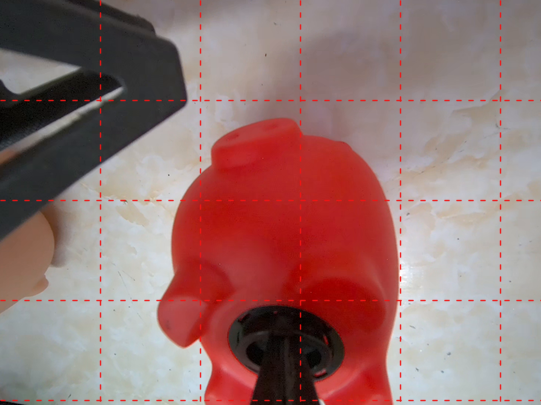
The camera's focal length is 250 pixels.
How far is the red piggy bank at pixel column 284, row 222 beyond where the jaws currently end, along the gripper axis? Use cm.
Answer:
0.9
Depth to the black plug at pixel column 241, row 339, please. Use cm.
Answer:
9.0
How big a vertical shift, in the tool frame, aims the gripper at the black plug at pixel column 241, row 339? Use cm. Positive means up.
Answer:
0.7
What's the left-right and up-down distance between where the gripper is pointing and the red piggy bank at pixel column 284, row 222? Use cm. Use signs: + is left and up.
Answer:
[0.1, 4.6]
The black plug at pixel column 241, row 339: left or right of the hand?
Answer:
left
